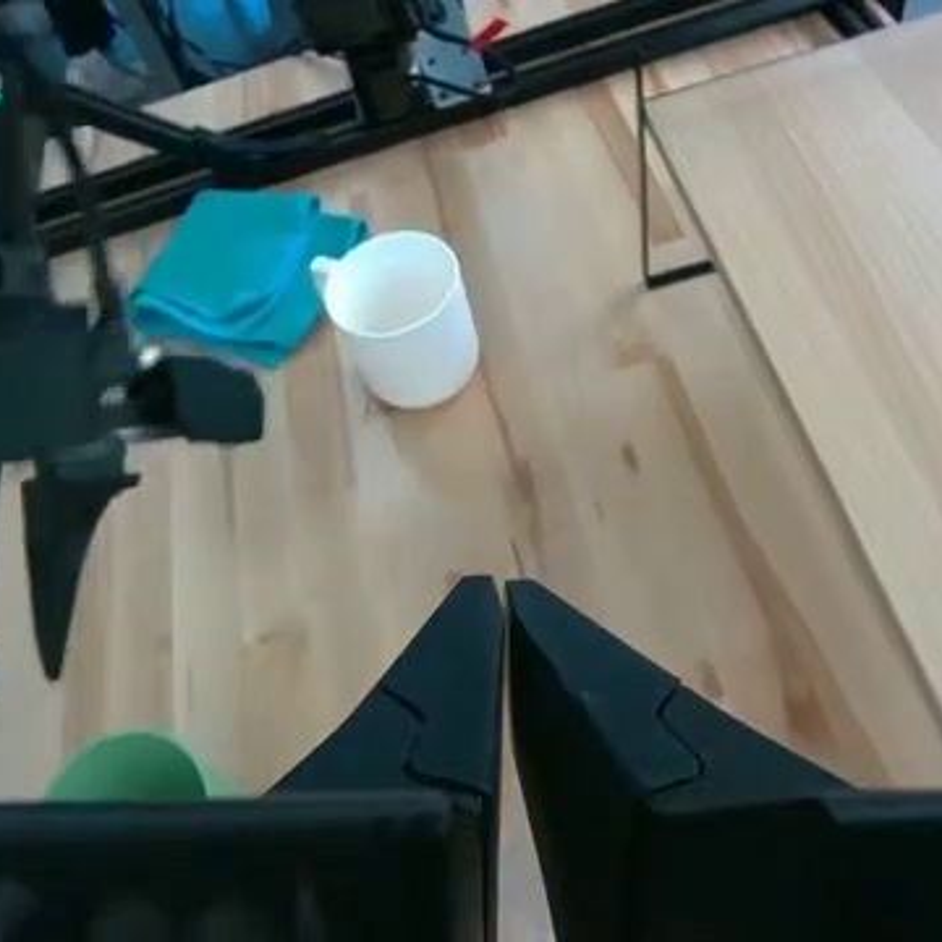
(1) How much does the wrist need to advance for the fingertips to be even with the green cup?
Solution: Close to 213 millimetres.
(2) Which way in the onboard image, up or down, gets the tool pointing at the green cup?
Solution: Direction: down.
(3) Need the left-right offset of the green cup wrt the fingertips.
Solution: I'd say 145 millimetres left.
